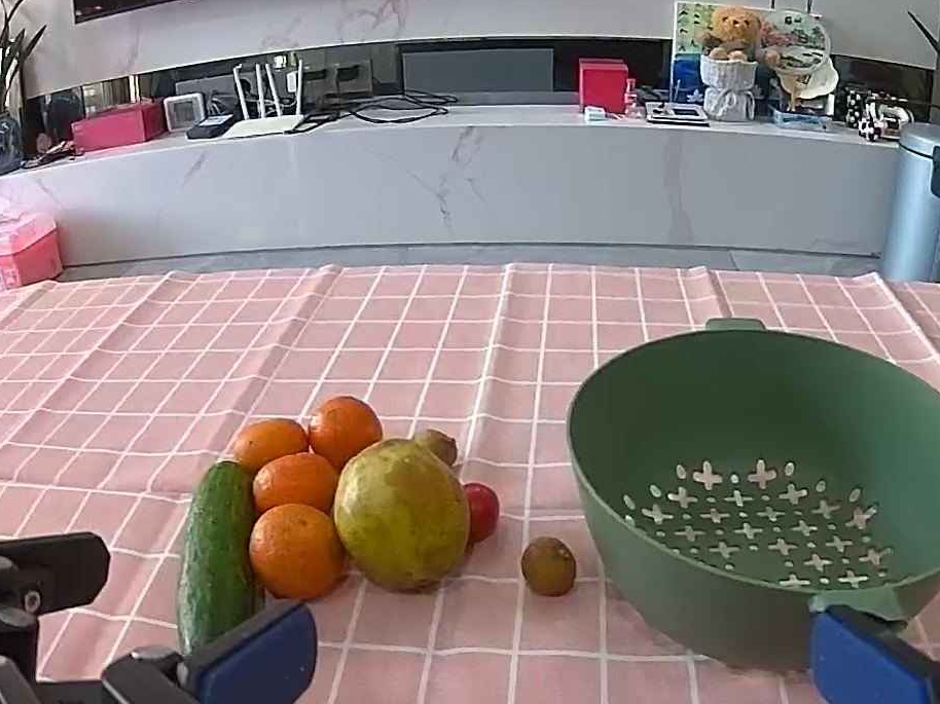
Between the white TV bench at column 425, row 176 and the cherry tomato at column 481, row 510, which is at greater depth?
the white TV bench
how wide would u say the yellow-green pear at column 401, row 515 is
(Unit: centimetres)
5.9 cm
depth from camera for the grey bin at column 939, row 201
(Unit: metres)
1.402 m
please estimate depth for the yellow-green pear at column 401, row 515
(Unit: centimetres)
32.1 cm
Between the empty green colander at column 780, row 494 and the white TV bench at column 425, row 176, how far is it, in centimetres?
152.3 cm
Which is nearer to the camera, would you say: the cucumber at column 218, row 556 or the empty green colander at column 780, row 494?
the cucumber
